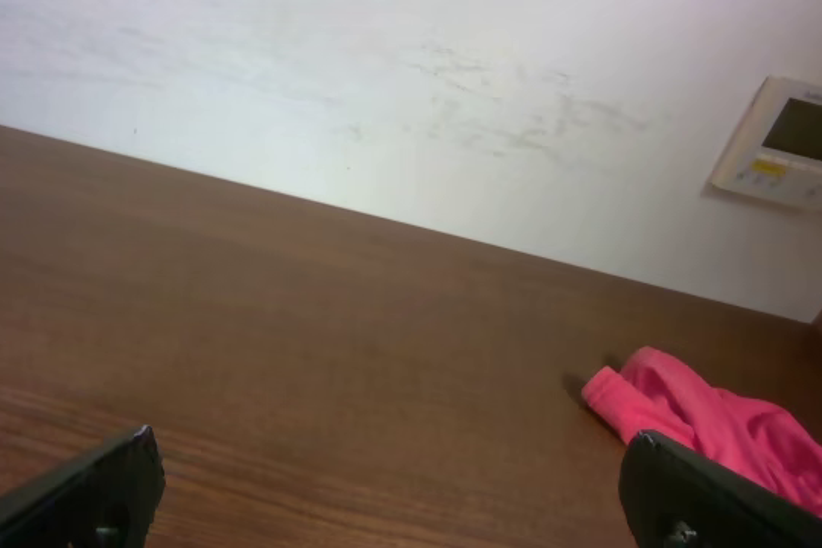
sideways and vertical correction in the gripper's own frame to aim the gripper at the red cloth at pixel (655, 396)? Go 211 millimetres right and 184 millimetres down.
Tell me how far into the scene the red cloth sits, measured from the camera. Around 396 millimetres.
